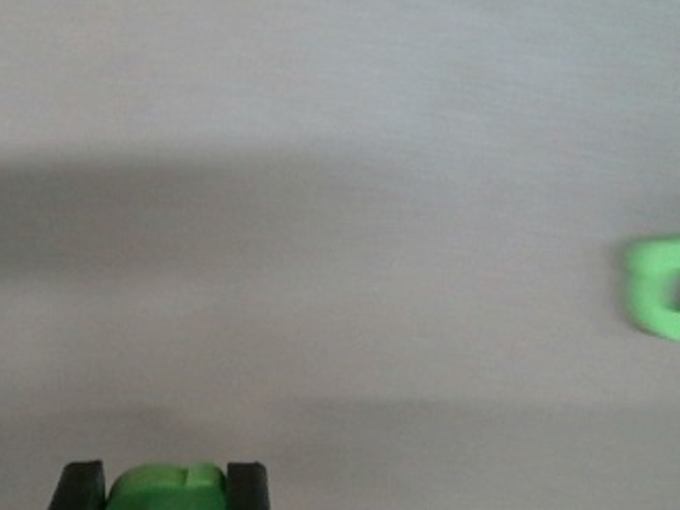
- How far away from the viewer does the surface at <355, 421> sit? A rough figure will do.
- Roughly 21 cm from the viewpoint.
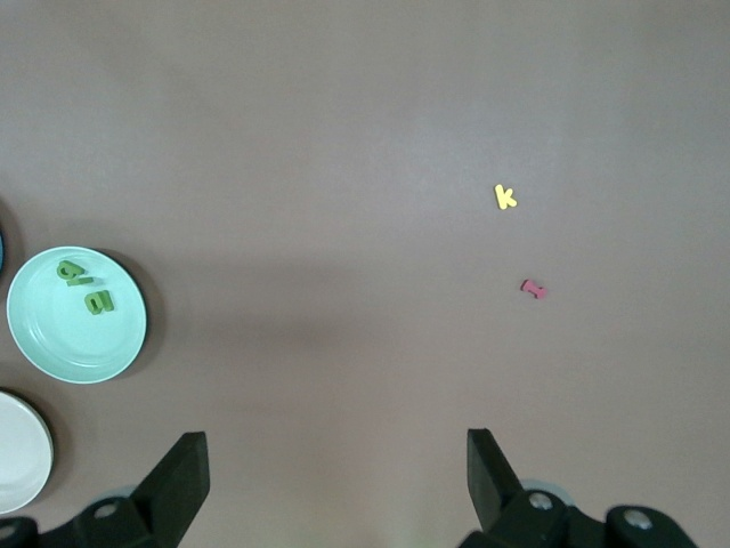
- How far away from the viewer does the surface at <262, 185> sit? A rough figure will do.
- Roughly 61 cm from the viewpoint.
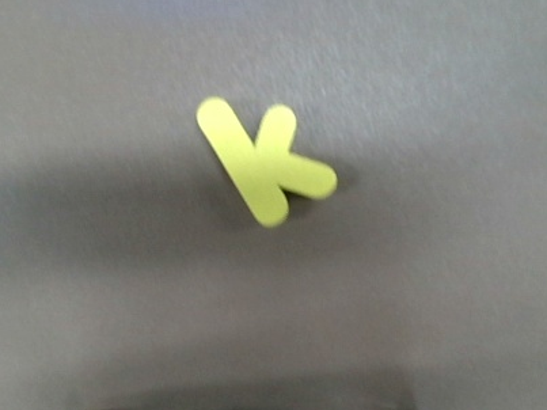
- How far away from the viewer does the surface at <356, 359> sit? A rough figure will do.
- Roughly 14 cm from the viewpoint.
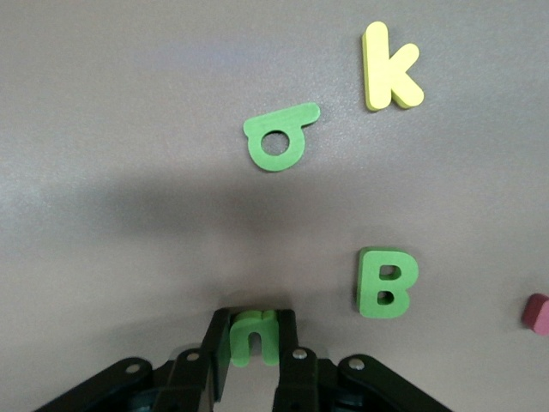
- How far away from the viewer does the surface at <259, 70> sit? A rough figure will do.
- Roughly 14 cm from the viewpoint.
